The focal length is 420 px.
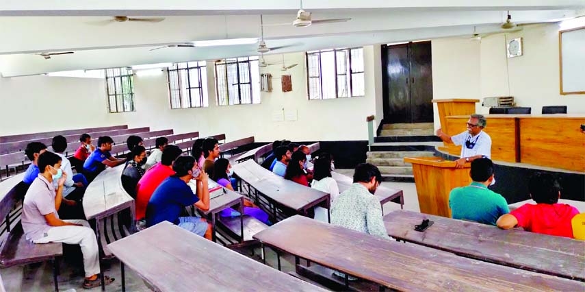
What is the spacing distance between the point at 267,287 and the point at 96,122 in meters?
13.1

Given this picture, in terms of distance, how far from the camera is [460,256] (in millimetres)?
2254

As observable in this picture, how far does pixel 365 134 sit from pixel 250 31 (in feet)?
14.4

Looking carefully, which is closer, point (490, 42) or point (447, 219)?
point (447, 219)

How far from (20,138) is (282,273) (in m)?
10.0

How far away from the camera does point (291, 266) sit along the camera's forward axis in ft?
12.8

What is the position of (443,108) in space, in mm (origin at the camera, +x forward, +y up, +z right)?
(7191, 638, 2585)

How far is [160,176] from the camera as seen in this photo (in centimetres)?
417

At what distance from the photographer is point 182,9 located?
4.74 m

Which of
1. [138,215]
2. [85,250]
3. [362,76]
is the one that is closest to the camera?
[85,250]

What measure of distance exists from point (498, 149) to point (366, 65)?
4910 millimetres

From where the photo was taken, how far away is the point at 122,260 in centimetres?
233

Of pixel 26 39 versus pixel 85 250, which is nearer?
pixel 85 250

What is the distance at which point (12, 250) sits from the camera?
3322mm

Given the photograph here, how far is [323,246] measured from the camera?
7.55ft

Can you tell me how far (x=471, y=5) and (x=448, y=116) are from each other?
6.20 feet

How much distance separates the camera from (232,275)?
6.48 feet

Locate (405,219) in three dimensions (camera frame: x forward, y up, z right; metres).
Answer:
(2.94, -0.51, 0.79)

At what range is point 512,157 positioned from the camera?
5438 millimetres

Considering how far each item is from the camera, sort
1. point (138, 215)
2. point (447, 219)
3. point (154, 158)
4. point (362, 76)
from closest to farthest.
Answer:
point (447, 219)
point (138, 215)
point (154, 158)
point (362, 76)

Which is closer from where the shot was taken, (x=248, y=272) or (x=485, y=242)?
(x=248, y=272)

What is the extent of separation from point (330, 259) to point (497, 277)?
76 cm

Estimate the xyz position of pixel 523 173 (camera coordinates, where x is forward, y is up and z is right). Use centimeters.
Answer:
(514, -34, 283)
